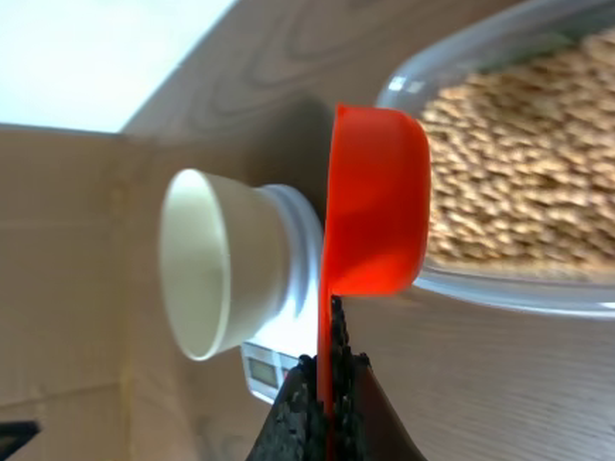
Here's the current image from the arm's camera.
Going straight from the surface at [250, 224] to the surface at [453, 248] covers eighteen centimetres.
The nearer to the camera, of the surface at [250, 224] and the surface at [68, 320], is the surface at [250, 224].
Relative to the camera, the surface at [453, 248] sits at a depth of twenty-three centimetres.
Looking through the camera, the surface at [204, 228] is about forty-eight centimetres away.
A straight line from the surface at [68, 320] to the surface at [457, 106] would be one hundred six centimetres long.
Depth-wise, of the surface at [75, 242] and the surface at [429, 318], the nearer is the surface at [429, 318].
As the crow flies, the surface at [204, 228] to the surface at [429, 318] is twenty-six centimetres.
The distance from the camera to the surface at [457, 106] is twenty-three centimetres.
